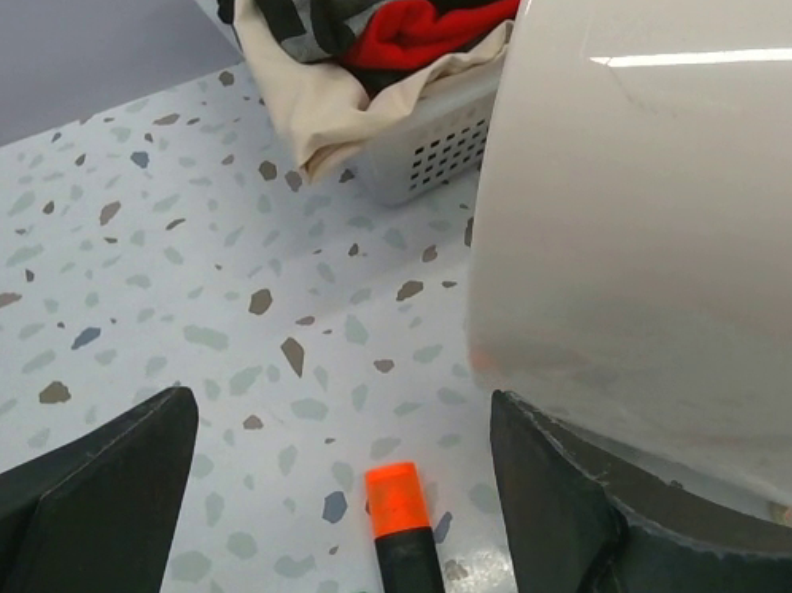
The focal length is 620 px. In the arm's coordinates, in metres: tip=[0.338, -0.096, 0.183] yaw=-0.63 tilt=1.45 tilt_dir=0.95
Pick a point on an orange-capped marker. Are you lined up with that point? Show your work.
Orange-capped marker: at (412, 568)
Spot straight below the gripper: (400, 556)
Gap right in the image ≈ 0.006 m
Gap up in the image ≈ -0.006 m
Image right, in the arm's axes = (cos(yaw), sin(yaw)) = (cos(-0.63), sin(-0.63)) = (0.808, -0.589)
Image up, in the arm's axes = (-sin(yaw), cos(yaw)) = (0.589, 0.808)
Move = gap right · image right + gap up · image up = 0.006 · (0.808, -0.589) + (-0.006) · (0.589, 0.808) = (0.001, -0.008) m
Target = tip + move = (0.338, -0.096) + (0.001, -0.008) = (0.339, -0.104) m
Distance to move = √(0.001² + (-0.008)²) = 0.008 m
Lined up (within 0.02 m)? 0.008 < 0.02, so yes
